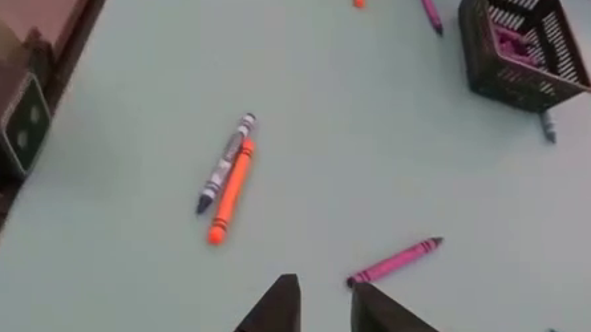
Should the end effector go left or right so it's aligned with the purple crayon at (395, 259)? right
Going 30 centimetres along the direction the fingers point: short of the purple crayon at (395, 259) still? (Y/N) N
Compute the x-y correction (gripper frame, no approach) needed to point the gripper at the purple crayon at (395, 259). right 6.1 centimetres, down 7.0 centimetres
